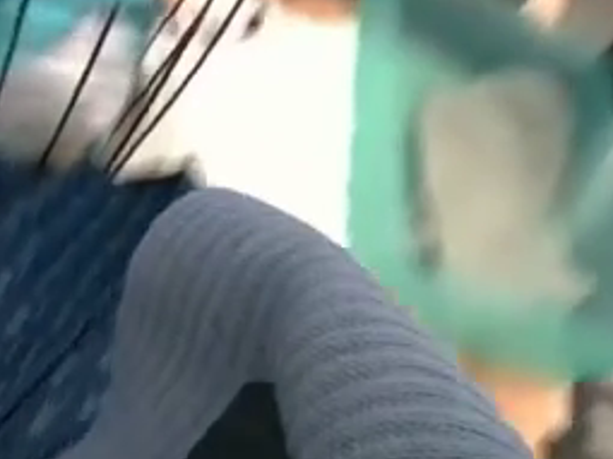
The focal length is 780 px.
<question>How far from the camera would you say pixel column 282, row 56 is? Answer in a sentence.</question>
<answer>Measured from the camera, pixel column 282, row 56 is 493 mm away.</answer>
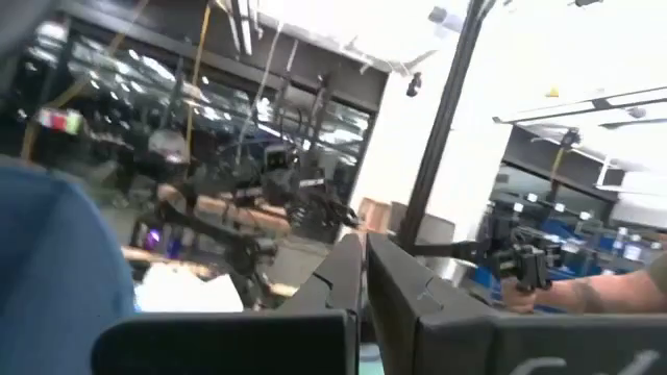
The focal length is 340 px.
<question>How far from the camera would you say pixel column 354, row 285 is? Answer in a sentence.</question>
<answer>Measured from the camera, pixel column 354, row 285 is 69 mm away.</answer>
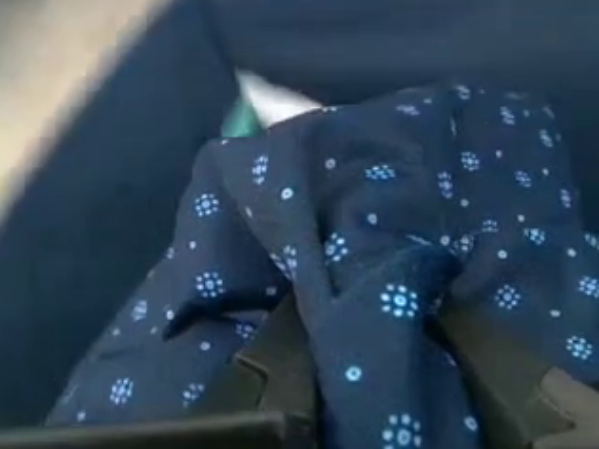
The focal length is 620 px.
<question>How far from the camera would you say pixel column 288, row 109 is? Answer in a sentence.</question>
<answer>Measured from the camera, pixel column 288, row 109 is 261 mm away.</answer>
